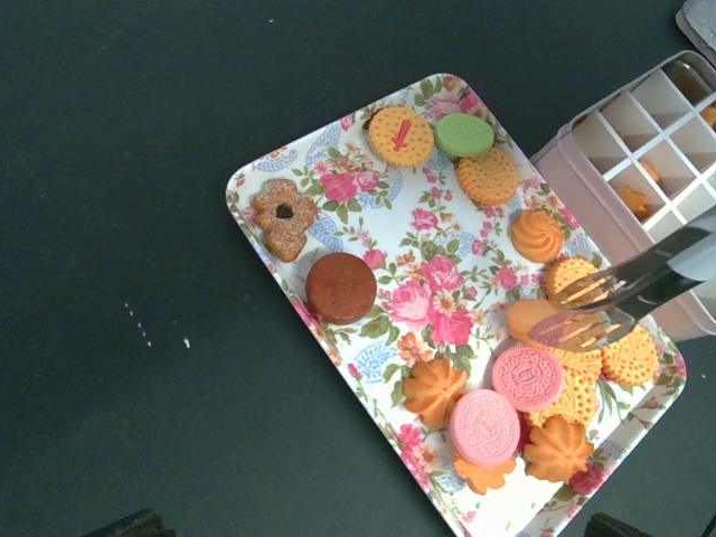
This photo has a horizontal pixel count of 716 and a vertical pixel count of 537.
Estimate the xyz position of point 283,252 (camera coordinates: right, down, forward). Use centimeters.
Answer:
(-4.6, -1.0, 30.5)

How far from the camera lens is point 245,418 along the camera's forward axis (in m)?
0.281

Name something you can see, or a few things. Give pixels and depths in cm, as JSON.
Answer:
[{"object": "divided box", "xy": [594, 196], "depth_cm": 33.4}, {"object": "cookies", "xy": [528, 379], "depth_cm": 30.2}, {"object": "flowered tray", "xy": [434, 274], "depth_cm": 33.3}]

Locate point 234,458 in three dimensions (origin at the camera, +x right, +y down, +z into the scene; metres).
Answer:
(-0.069, 0.106, 0.273)

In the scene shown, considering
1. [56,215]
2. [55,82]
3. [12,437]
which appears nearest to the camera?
[12,437]

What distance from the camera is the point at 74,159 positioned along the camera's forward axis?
307 millimetres

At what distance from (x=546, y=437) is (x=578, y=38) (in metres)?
0.367

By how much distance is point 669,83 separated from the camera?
38.2cm

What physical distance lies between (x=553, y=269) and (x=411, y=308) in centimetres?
11.3

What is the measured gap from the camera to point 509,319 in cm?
32.2

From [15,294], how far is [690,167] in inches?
18.15

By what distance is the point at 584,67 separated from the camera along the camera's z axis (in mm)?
438

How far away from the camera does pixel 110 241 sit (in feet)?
0.972

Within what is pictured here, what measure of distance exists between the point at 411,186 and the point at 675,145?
8.16 inches

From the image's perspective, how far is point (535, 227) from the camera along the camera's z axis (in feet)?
1.155

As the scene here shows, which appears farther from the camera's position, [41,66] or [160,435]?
[41,66]

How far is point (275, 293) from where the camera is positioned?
1.011ft

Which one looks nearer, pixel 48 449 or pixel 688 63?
pixel 48 449
